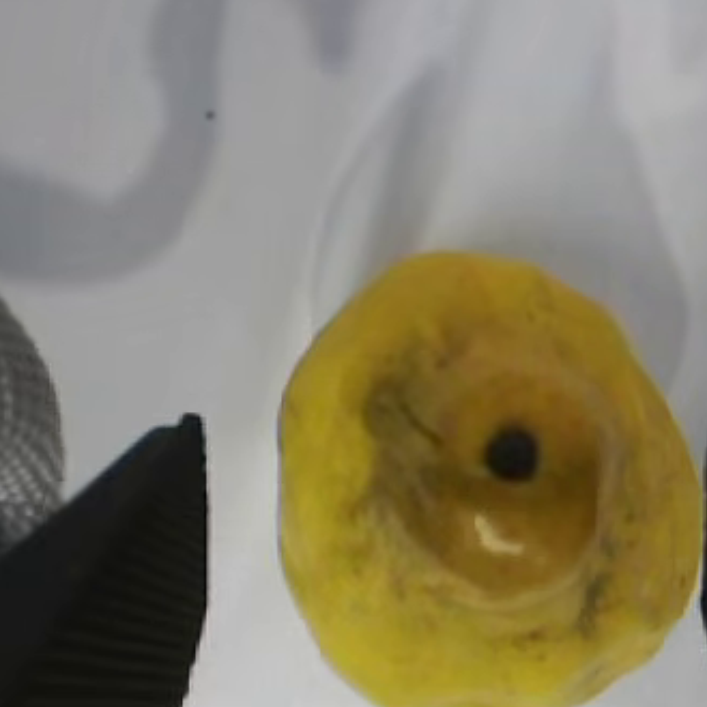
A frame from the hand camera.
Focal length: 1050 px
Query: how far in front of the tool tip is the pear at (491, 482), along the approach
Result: 0.9 centimetres
